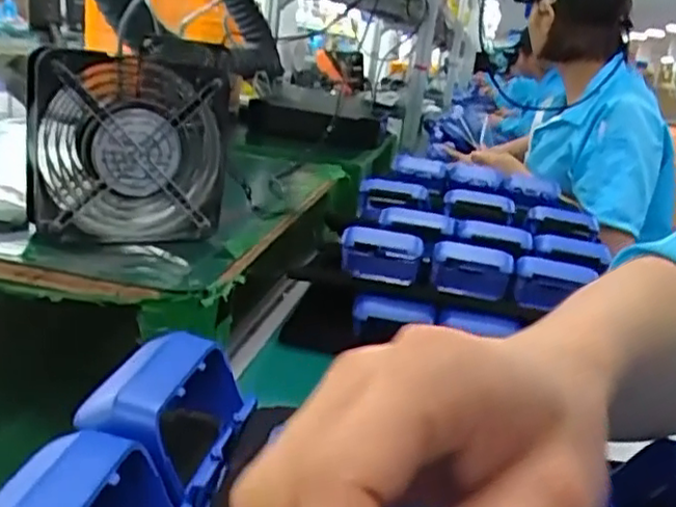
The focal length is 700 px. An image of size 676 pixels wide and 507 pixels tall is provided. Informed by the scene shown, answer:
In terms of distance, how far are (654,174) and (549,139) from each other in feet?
0.674

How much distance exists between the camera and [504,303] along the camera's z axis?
2.289 ft

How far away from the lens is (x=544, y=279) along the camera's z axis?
2.287 feet

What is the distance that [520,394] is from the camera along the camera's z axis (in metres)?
0.177

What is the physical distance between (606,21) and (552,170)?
0.314 meters

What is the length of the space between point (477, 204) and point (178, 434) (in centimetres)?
49.2

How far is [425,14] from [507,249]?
1.346 metres

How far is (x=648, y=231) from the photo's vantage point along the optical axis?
1250 millimetres

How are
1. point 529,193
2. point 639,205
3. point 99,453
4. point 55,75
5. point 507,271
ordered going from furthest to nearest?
point 639,205 → point 529,193 → point 507,271 → point 55,75 → point 99,453

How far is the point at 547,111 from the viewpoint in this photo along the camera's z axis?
1358mm

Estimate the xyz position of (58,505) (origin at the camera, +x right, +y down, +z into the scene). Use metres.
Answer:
(-0.098, 0.089, 0.253)

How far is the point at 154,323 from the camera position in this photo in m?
0.518

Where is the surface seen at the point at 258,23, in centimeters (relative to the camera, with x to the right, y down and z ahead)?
(-21.1, -60.9, 187.1)

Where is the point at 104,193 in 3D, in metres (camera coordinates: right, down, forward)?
(-0.187, -0.048, 0.573)

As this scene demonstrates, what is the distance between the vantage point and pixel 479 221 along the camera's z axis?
29.81 inches

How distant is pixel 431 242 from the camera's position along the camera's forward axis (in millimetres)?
717

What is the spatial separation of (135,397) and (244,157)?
0.815 metres

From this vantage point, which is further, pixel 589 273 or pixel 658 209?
pixel 658 209

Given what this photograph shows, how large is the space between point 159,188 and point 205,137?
0.067 metres

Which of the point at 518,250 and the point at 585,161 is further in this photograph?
the point at 585,161

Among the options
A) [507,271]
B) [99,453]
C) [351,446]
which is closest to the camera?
[351,446]

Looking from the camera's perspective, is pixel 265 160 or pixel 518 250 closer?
pixel 518 250

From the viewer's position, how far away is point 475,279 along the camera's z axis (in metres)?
0.722
